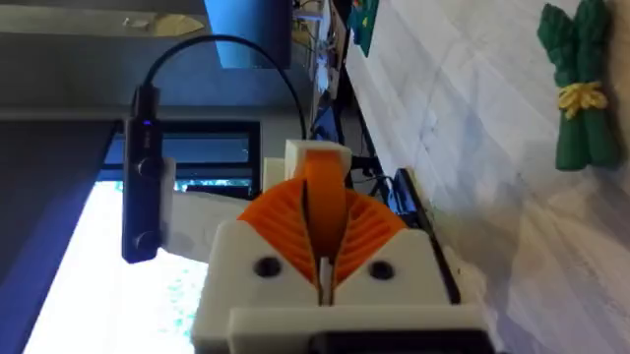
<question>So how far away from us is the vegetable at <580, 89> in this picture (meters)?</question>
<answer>0.20</answer>
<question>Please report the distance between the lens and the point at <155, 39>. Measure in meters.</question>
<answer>3.06</answer>
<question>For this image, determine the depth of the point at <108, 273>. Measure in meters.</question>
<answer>2.53</answer>
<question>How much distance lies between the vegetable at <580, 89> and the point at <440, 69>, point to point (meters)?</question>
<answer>0.21</answer>
